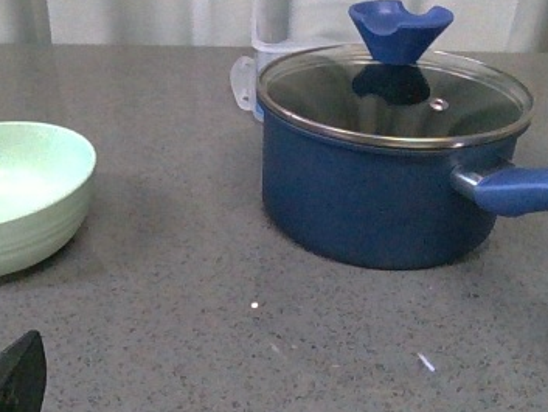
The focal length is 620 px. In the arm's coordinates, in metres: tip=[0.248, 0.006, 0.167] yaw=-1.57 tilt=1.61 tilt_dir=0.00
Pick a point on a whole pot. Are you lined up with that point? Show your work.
Whole pot: at (388, 171)
Spot straight below the gripper: below the image
Offset right in the image ≈ 0.073 m
Offset up in the image ≈ 0.231 m
Image right, in the arm's axes = (cos(yaw), sin(yaw)) = (cos(-1.57), sin(-1.57)) = (0.001, -1.000)
Image up, in the arm's axes = (-sin(yaw), cos(yaw)) = (1.000, 0.001)
Move = offset right × image right + offset up × image up = 0.073 × (0.001, -1.000) + 0.231 × (1.000, 0.001) = (0.231, -0.073) m
Goal = tip + move = (0.248, 0.006) + (0.231, -0.073) = (0.479, -0.067) m
Distance to move = √(0.231² + (-0.073)²) = 0.242 m
Lined up (within 0.02 m)? 0.242 ≥ 0.02, so no
